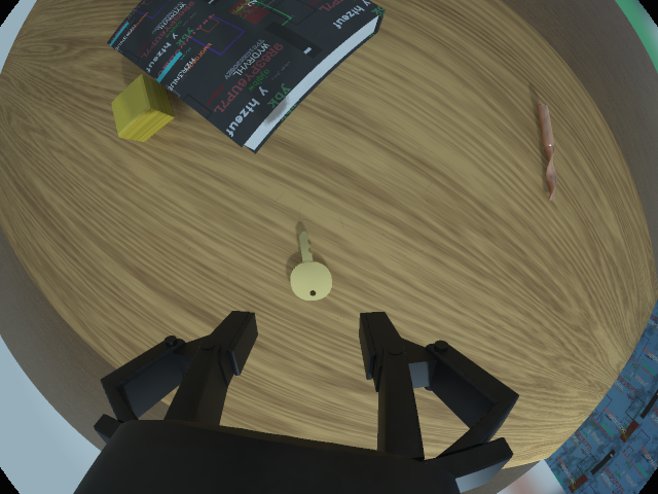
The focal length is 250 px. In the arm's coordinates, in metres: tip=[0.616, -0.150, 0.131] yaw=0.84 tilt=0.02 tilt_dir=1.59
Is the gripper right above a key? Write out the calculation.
Key: at (309, 274)
Going straight down, the gripper lands at: (313, 277)
Error right in the picture ≈ -0.002 m
Error up in the picture ≈ 0.002 m
Picture right, in the arm's axes = (cos(yaw), sin(yaw)) = (cos(0.84), sin(0.84)) = (0.667, 0.745)
Picture up, in the arm's axes = (-sin(yaw), cos(yaw)) = (-0.745, 0.667)
Move = error right × picture right + error up × picture up = -0.002 × (0.667, 0.745) + 0.002 × (-0.745, 0.667) = (-0.003, 0.000) m
New position = tip + move = (0.616, -0.150) + (-0.003, 0.000) = (0.613, -0.150) m
Distance to move = √((-0.003)² + 0.000²) = 0.003 m
Lined up (within 0.02 m)? 0.003 < 0.02, so yes
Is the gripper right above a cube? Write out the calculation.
Cube: at (142, 109)
Going straight down, the gripper lands at: (313, 277)
Error right in the picture ≈ -0.101 m
Error up in the picture ≈ 0.111 m
Picture right, in the arm's axes = (cos(yaw), sin(yaw)) = (cos(0.84), sin(0.84)) = (0.667, 0.745)
Picture up, in the arm's axes = (-sin(yaw), cos(yaw)) = (-0.745, 0.667)
Move = error right × picture right + error up × picture up = -0.101 × (0.667, 0.745) + 0.111 × (-0.745, 0.667) = (-0.150, -0.001) m
New position = tip + move = (0.616, -0.150) + (-0.150, -0.001) = (0.466, -0.151) m
Distance to move = √((-0.150)² + (-0.001)²) = 0.150 m
Lined up (within 0.02 m)? 0.150 ≥ 0.02, so no
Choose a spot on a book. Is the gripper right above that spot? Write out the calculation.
Book: at (245, 55)
Going straight down, the gripper lands at: (313, 277)
Error right in the picture ≈ -0.035 m
Error up in the picture ≈ 0.132 m
Picture right, in the arm's axes = (cos(yaw), sin(yaw)) = (cos(0.84), sin(0.84)) = (0.667, 0.745)
Picture up, in the arm's axes = (-sin(yaw), cos(yaw)) = (-0.745, 0.667)
Move = error right × picture right + error up × picture up = -0.035 × (0.667, 0.745) + 0.132 × (-0.745, 0.667) = (-0.122, 0.062) m
New position = tip + move = (0.616, -0.150) + (-0.122, 0.062) = (0.494, -0.088) m
Distance to move = √((-0.122)² + 0.062²) = 0.137 m
Lined up (within 0.02 m)? 0.137 ≥ 0.02, so no
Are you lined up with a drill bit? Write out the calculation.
Drill bit: at (548, 147)
Going straight down, the gripper lands at: (313, 277)
Error right in the picture ≈ 0.185 m
Error up in the picture ≈ 0.099 m
Picture right, in the arm's axes = (cos(yaw), sin(yaw)) = (cos(0.84), sin(0.84)) = (0.667, 0.745)
Picture up, in the arm's axes = (-sin(yaw), cos(yaw)) = (-0.745, 0.667)
Move = error right × picture right + error up × picture up = 0.185 × (0.667, 0.745) + 0.099 × (-0.745, 0.667) = (0.050, 0.204) m
New position = tip + move = (0.616, -0.150) + (0.050, 0.204) = (0.666, 0.054) m
Distance to move = √(0.050² + 0.204²) = 0.210 m
Lined up (within 0.02 m)? 0.210 ≥ 0.02, so no
